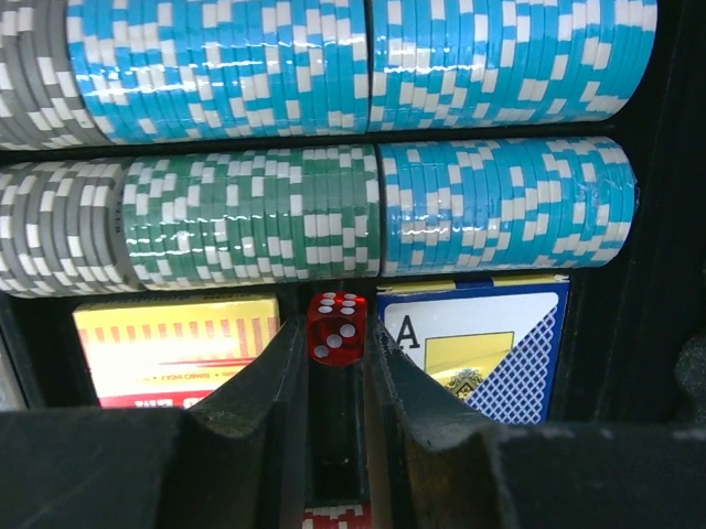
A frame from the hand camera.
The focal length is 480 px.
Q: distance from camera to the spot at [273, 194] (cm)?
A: 12.5
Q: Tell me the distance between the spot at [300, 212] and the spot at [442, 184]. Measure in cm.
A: 3.8
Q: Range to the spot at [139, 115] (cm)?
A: 11.4
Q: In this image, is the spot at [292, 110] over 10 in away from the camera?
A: No
